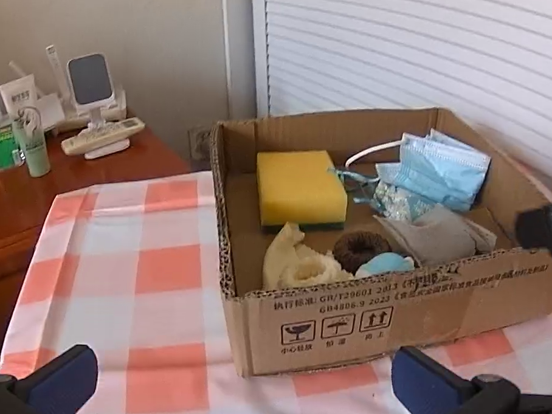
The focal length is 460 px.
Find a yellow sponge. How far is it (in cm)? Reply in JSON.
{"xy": [298, 189], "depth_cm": 36.5}
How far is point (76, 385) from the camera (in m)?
0.12
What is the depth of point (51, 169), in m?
0.65
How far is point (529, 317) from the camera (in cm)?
28.8
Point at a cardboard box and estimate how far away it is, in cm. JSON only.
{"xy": [339, 323], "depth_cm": 25.7}
